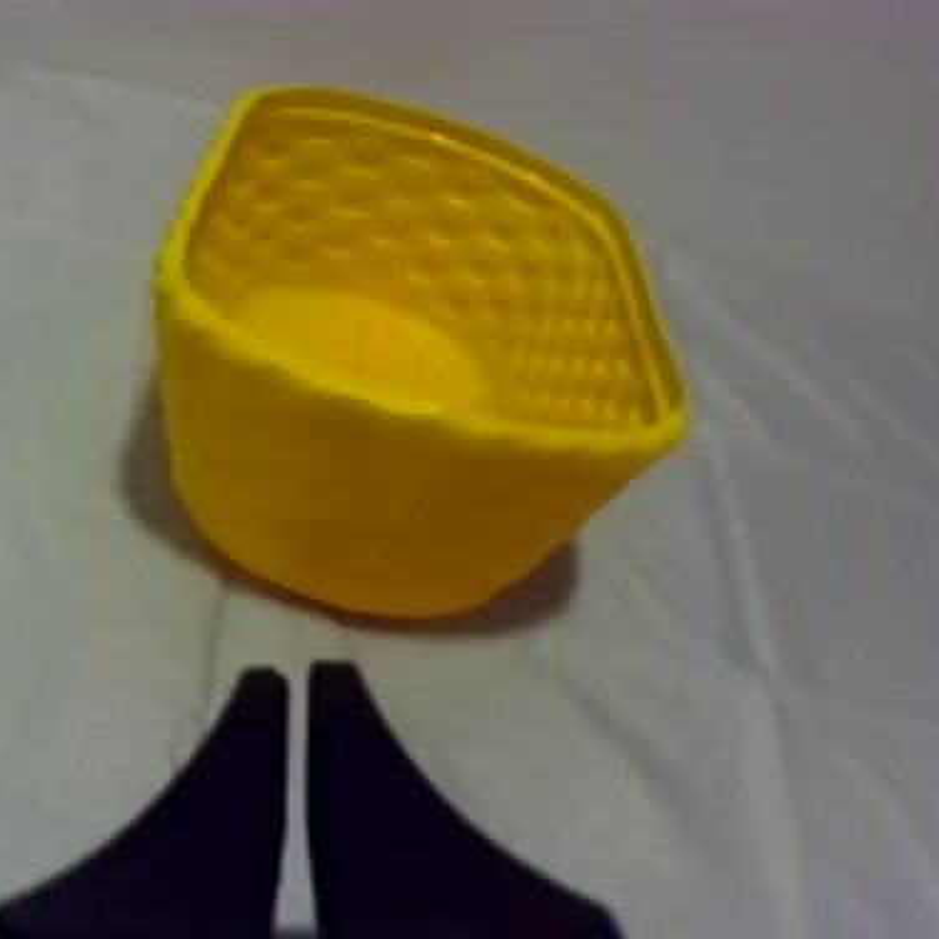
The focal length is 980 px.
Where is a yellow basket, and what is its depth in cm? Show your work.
Position in the image: (383, 450)
Edge pixels: (160, 254), (629, 476)
Span in pixels = √((629 − 160)² + (476 − 254)²) = 519 px
Real span ≈ 15.8 cm
Depth = focal length × real span / span in pixels = 980 × 15.8 / 519 = 29.8 cm
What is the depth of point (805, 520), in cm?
46.2
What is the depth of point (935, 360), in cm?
66.5
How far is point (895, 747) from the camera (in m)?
0.366
